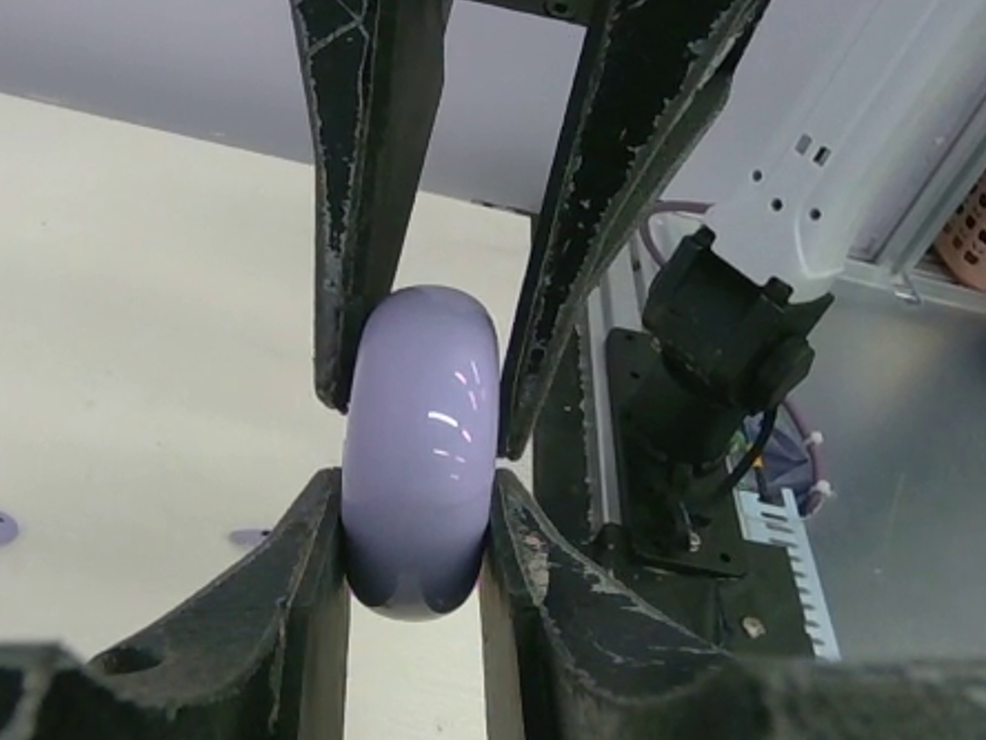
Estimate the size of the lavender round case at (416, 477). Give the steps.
Physical span ≈ 4.6 cm
Edge pixels: (402, 618), (437, 287)
Span in the image = √((437 − 402)² + (618 − 287)²) = 333 px
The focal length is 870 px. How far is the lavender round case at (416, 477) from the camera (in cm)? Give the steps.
Distance = focal length × physical span / span in the image = 870 × 4.6 / 333 = 12.0 cm
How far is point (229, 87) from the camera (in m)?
0.739
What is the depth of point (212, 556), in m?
0.424
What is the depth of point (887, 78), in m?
0.373
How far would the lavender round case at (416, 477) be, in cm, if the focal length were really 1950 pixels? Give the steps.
Distance = focal length × physical span / span in the image = 1950 × 4.6 / 333 = 26.9 cm
